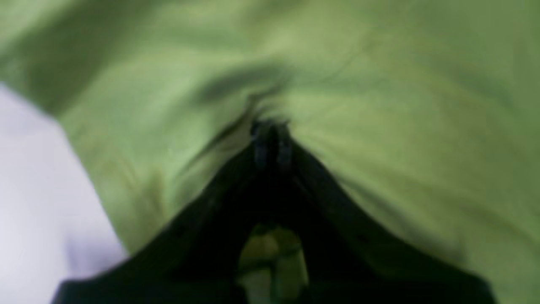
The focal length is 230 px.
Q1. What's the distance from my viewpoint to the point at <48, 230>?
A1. roughly 4.7 inches

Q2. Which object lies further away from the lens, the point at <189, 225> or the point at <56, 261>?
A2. the point at <56, 261>

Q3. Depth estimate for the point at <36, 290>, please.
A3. roughly 4.7 inches

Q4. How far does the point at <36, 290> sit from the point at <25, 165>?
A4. roughly 2.6 inches

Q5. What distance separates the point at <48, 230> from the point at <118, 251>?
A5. roughly 1.6 inches

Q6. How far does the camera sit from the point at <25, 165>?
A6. roughly 4.7 inches

